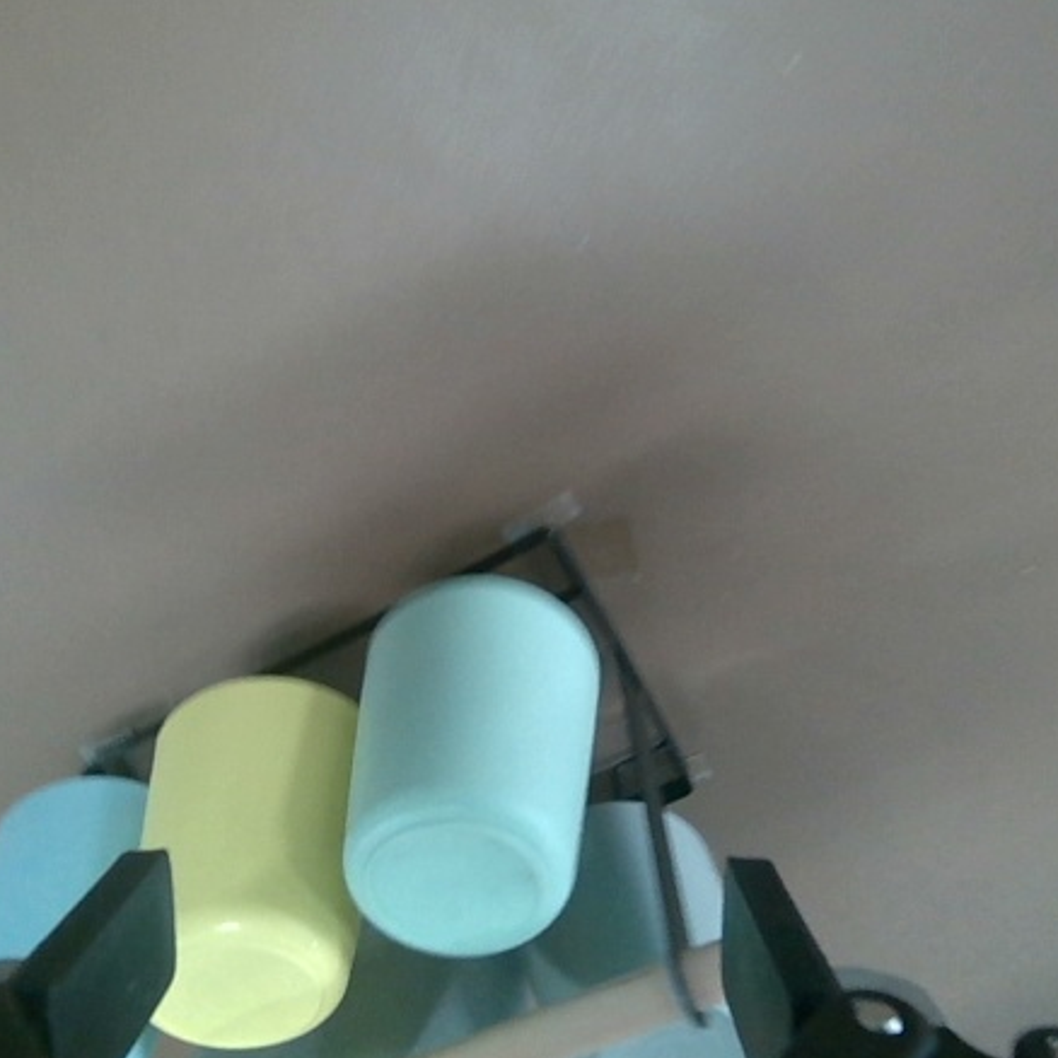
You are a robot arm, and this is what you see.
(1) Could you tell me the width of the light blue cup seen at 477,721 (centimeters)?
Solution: 6.2 centimeters.
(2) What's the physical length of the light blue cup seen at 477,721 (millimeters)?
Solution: 102 millimeters.
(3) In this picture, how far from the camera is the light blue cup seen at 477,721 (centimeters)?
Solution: 24.0 centimeters.
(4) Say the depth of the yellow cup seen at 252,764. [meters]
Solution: 0.264 meters.
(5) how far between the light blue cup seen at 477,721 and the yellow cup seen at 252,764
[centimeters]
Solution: 7.1 centimeters.
